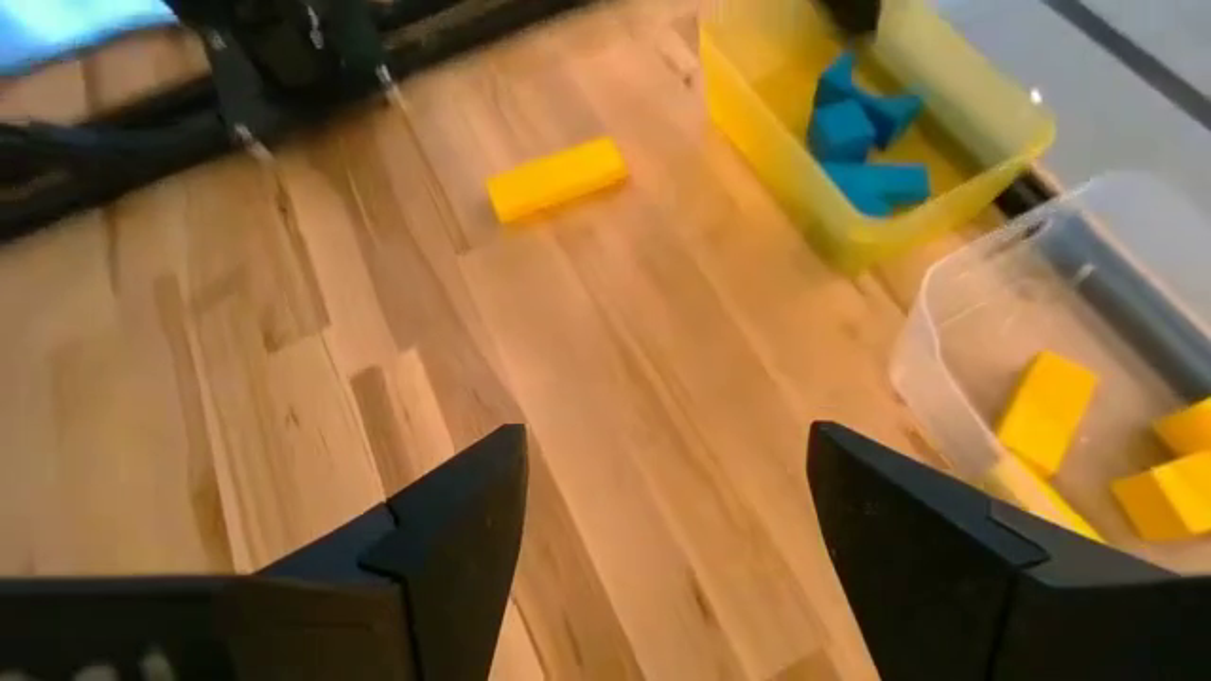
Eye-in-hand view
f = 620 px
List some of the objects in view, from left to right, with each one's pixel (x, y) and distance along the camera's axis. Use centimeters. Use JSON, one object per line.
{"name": "yellow block", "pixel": [530, 188], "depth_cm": 41.2}
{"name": "blue block", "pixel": [842, 131], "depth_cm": 38.8}
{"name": "blue block", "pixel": [873, 190], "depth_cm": 38.2}
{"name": "blue block", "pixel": [890, 116], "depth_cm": 38.9}
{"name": "yellow plastic container", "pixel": [979, 131], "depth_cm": 37.8}
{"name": "yellow block", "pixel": [1011, 481], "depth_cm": 28.3}
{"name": "yellow block", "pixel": [1045, 411], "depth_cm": 31.1}
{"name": "clear plastic container", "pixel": [1111, 275], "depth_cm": 34.4}

